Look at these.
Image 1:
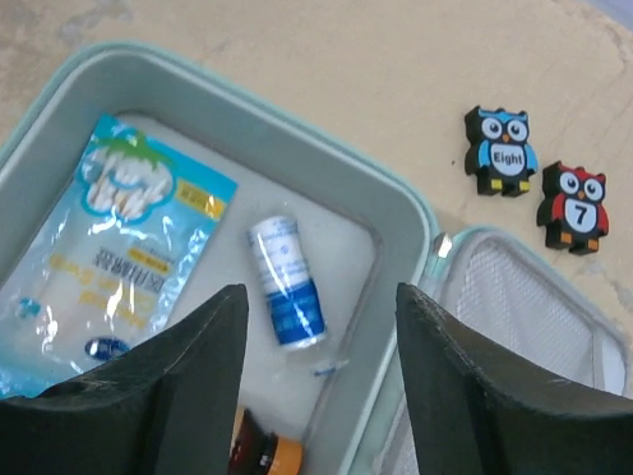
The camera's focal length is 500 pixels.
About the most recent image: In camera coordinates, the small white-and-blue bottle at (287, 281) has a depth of 31 cm.
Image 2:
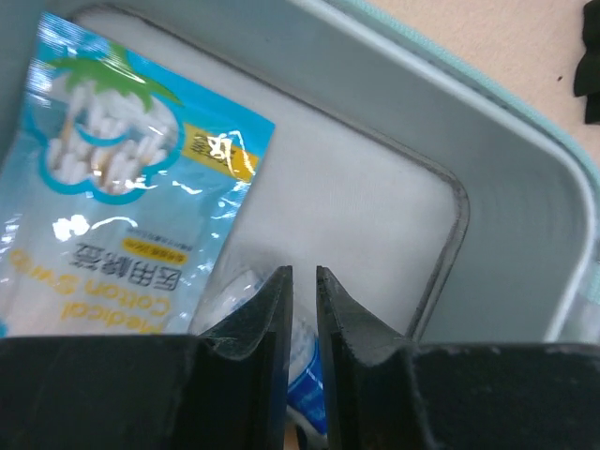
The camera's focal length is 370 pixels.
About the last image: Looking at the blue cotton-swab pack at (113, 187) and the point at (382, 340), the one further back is the blue cotton-swab pack at (113, 187).
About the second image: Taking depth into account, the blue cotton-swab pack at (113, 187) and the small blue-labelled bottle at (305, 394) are 12 cm apart.
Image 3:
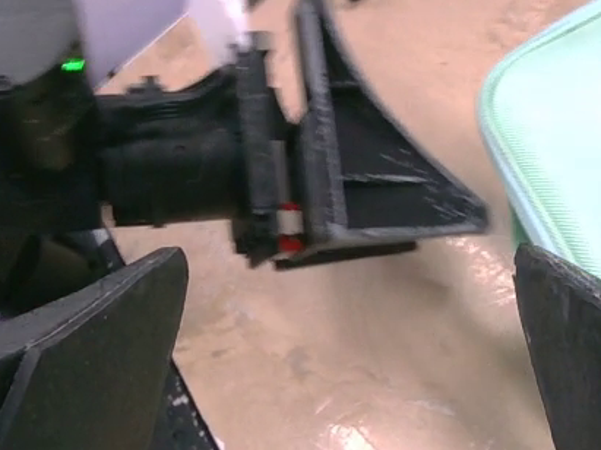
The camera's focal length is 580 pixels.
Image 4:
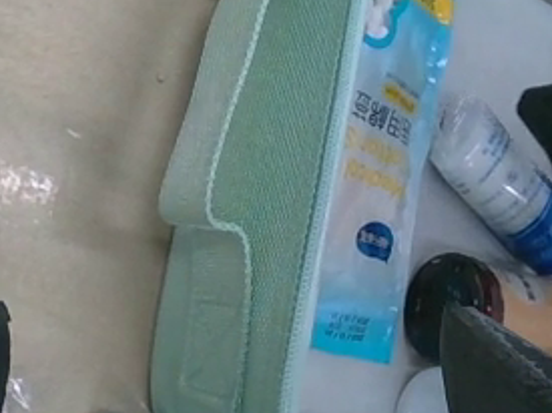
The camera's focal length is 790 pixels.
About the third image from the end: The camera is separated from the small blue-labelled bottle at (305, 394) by 16 cm.
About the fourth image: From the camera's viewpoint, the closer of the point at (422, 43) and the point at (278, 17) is the point at (278, 17).
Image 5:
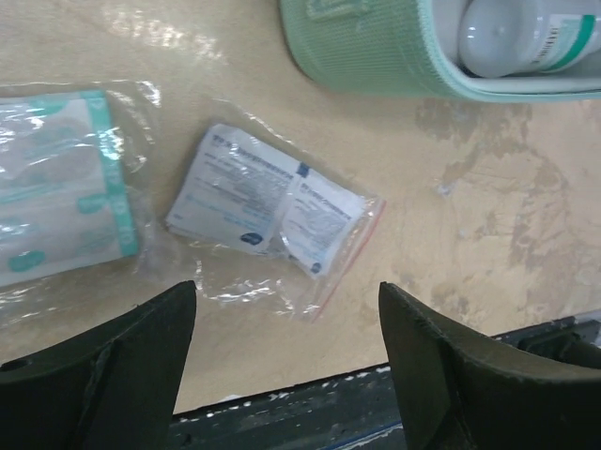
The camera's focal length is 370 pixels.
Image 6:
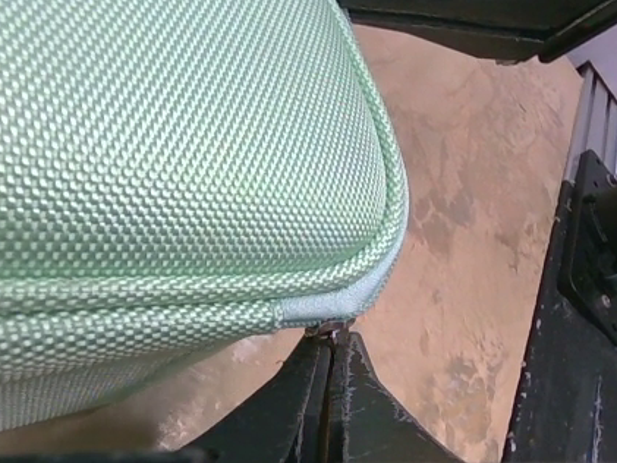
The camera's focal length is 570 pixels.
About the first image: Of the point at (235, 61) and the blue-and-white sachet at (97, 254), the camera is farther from the point at (235, 61).
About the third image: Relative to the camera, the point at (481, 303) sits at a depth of 33 cm.
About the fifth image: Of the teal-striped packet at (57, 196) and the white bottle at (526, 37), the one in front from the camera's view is the teal-striped packet.
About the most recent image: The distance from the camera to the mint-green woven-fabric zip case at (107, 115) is 9 cm.
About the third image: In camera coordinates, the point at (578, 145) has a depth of 24 cm.
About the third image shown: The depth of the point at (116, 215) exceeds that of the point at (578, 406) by 13 cm.
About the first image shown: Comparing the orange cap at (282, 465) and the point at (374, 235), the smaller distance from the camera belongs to the orange cap at (282, 465).
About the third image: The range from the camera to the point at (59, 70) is 16 cm.
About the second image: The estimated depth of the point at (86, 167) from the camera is 14 cm.
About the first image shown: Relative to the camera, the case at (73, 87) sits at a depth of 26 cm.
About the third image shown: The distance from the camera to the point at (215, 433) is 37 cm.
